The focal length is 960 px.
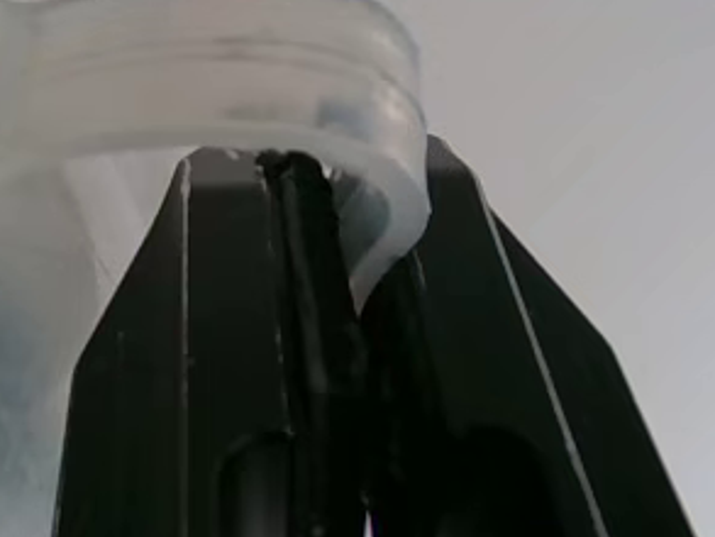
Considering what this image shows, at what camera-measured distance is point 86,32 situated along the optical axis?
0.221 ft

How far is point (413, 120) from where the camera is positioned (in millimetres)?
70

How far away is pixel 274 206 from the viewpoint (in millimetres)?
72

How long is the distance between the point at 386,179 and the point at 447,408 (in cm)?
1.6

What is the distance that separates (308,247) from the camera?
0.229 ft

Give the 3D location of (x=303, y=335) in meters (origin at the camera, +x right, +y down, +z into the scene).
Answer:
(-0.004, 0.004, 0.066)

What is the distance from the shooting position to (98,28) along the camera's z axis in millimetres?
67

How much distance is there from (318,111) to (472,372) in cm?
2.0

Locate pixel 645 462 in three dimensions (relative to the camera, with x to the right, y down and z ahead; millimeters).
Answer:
(18, 12, 65)

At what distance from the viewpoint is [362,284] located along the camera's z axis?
0.07 metres

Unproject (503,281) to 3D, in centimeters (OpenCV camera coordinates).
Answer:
(1.0, 0.1, 6.8)

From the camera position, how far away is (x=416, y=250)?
69 millimetres

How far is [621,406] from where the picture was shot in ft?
0.21

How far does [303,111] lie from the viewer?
0.218 ft
